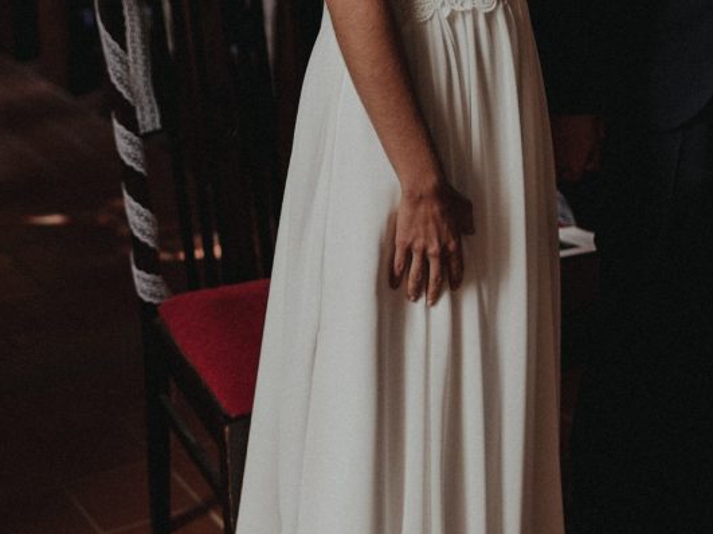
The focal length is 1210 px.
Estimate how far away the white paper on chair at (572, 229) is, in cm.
342.0
